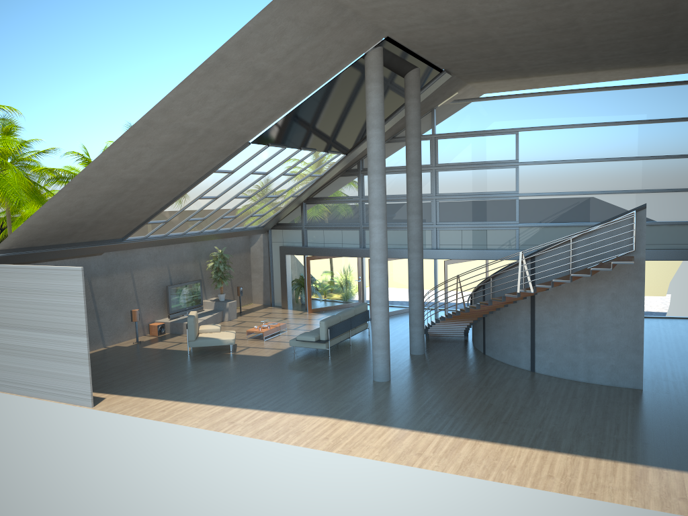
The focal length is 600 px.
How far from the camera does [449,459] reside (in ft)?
29.1

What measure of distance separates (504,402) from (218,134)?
25.6 feet

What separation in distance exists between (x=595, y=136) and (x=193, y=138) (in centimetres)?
1099

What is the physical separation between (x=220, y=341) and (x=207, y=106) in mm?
6661

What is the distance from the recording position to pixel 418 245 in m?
14.5

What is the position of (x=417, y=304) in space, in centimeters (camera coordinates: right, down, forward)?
(181, 115, 1464)

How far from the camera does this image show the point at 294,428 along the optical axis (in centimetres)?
1026

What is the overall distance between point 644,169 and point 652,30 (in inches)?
198

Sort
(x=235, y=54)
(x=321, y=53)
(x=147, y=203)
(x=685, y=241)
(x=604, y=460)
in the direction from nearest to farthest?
(x=604, y=460) → (x=235, y=54) → (x=321, y=53) → (x=147, y=203) → (x=685, y=241)

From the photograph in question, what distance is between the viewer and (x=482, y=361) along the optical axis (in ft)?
45.9

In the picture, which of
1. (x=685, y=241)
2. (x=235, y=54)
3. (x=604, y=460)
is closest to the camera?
(x=604, y=460)

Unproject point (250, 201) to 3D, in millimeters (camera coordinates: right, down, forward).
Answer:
(-2797, -1674, 17782)

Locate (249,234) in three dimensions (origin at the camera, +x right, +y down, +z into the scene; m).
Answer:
(-3.33, -0.84, 21.02)

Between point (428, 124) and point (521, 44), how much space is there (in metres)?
5.37

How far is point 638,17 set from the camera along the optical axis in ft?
36.8

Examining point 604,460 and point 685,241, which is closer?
point 604,460

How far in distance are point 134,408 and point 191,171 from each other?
5.32 m

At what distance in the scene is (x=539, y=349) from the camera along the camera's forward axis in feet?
42.3

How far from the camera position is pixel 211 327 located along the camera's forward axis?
16.0 m

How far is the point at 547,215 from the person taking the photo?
1708 centimetres

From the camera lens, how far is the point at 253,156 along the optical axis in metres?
14.4

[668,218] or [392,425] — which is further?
[668,218]
